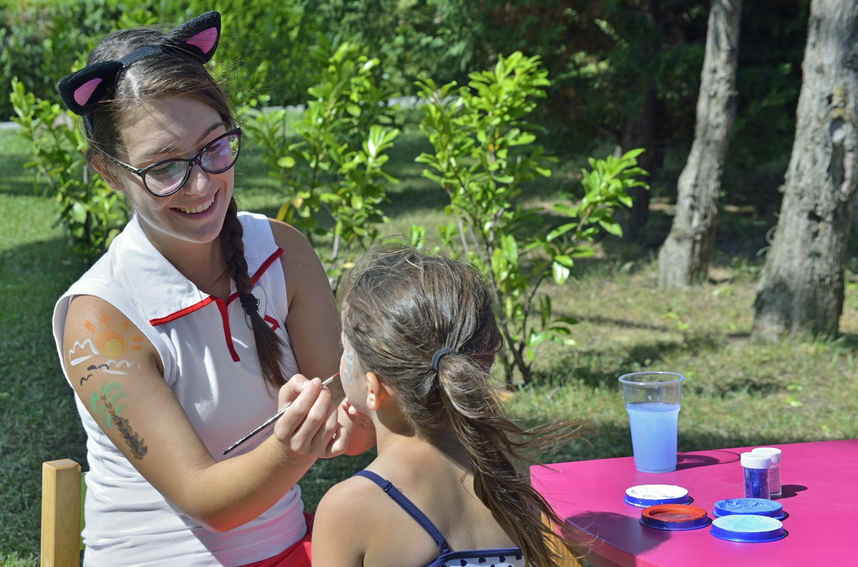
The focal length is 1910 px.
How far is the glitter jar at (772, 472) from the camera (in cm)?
192.6
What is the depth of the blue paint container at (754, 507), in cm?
188.2
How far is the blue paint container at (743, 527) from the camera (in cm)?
183.6
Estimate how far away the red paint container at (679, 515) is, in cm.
187.6
